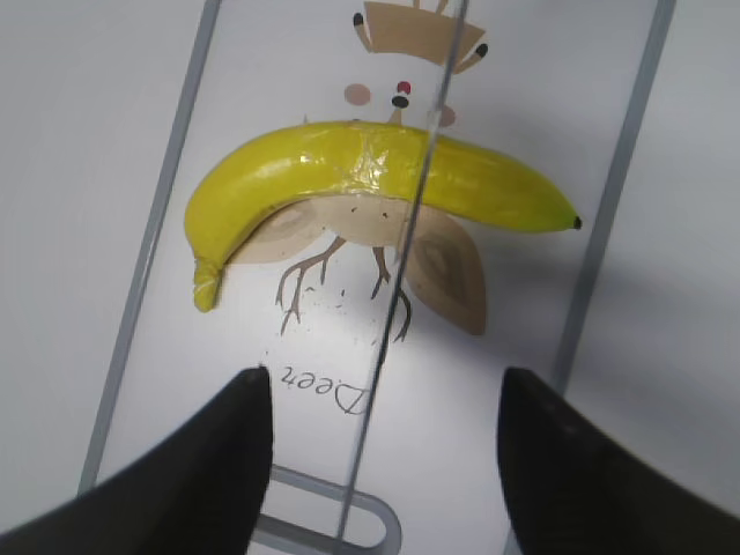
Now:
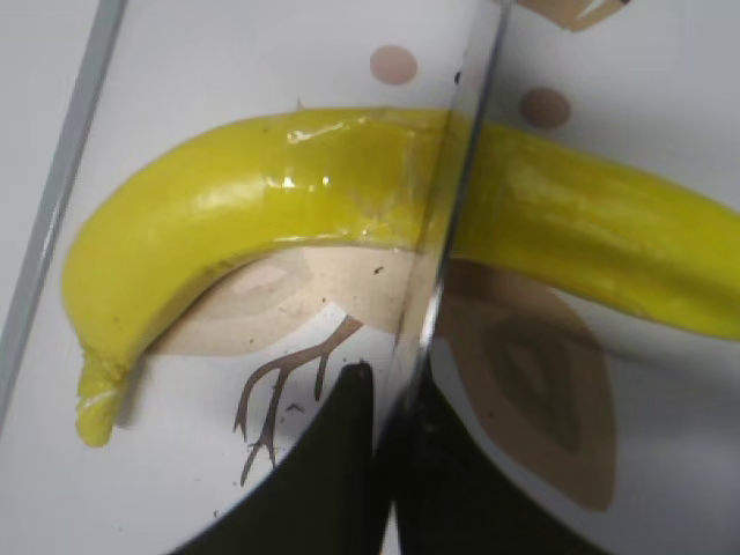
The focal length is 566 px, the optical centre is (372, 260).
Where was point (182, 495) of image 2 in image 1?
[248, 344]
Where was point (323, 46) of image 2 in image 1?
[317, 84]
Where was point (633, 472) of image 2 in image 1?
[496, 313]
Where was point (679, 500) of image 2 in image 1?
[521, 327]
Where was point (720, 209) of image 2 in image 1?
[517, 167]
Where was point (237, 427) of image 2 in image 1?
[277, 302]
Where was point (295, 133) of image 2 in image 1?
[307, 136]
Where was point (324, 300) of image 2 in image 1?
[323, 228]
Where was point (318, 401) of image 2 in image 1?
[323, 285]
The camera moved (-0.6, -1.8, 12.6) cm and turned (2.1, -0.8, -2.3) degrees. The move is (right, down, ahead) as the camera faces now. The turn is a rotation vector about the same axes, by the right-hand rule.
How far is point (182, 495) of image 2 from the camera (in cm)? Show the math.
In image 1: (248, 344)
Lens distortion: small
With the camera's turn undone = (248, 344) rotated by (-2.1, 0.8, 2.3) degrees = (252, 360)
Disparity in y = 360 − 495 = -135 px
Pixels from centre = 360 − 260 = 100 px
Depth = (focal length × move down − pixels from centre × move ahead) / disparity = (566 × (-1.8) − 100 × 12.6) / (-135) = (-1018.8 − 1260) / (-135) = -2278.8 / (-135) = 16.9 cm
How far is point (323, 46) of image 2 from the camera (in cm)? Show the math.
In image 1: (317, 84)
Lens distortion: small
With the camera's turn undone = (317, 84) rotated by (-2.1, 0.8, 2.3) degrees = (332, 105)
Disparity in y = 105 − 46 = 59 px
Pixels from centre = 105 − 260 = -155 px
Depth = (focal length × move down − pixels from centre × move ahead) / disparity = (566 × (-1.8) − (-155) × 12.6) / 59 = (-1018.8 − (-1953)) / 59 = 934.2 / 59 = 15.8 cm
